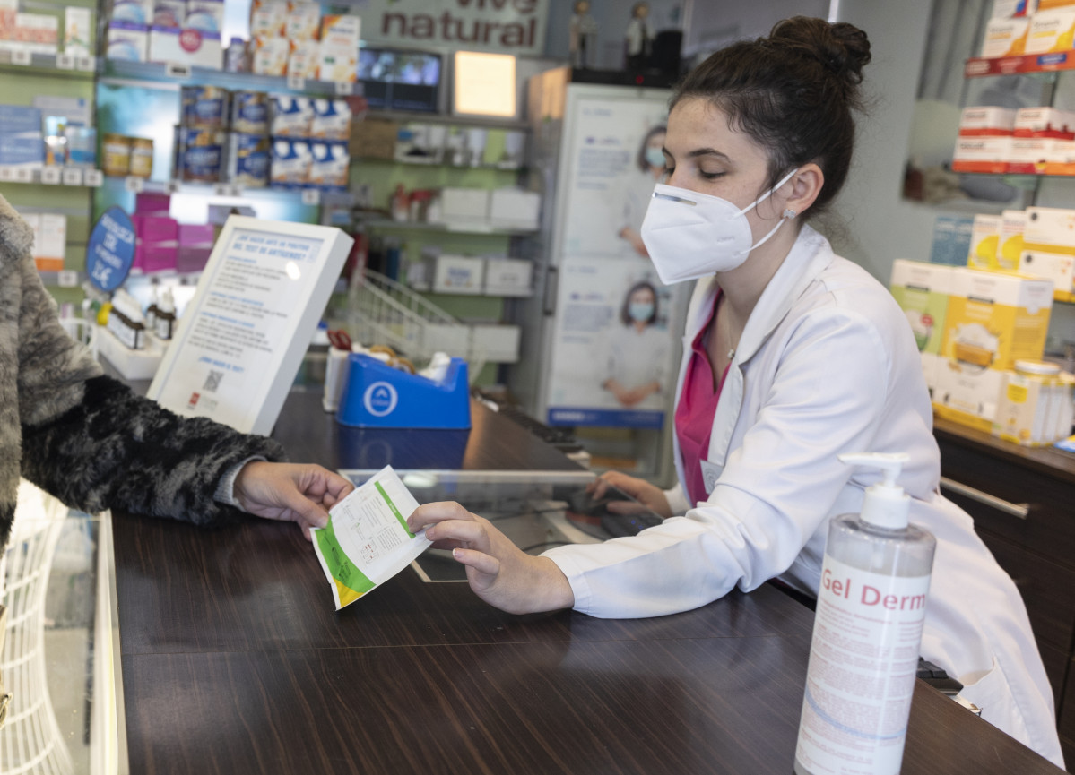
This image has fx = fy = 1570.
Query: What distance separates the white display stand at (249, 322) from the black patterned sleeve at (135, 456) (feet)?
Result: ~1.0 feet
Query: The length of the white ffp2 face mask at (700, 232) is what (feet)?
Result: ~0.6 feet
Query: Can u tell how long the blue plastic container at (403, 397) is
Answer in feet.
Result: ~0.5 feet
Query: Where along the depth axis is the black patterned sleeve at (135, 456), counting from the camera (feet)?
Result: ~5.4 feet
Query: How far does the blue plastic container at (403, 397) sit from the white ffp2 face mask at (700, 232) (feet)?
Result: ~1.7 feet
